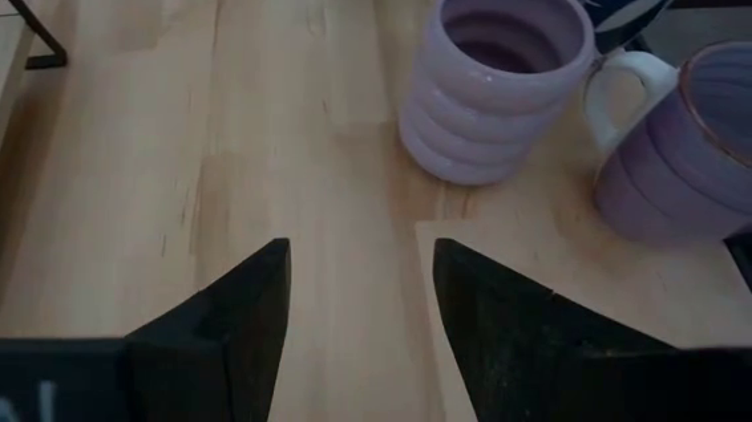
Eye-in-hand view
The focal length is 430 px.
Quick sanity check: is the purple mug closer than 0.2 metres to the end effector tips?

Yes

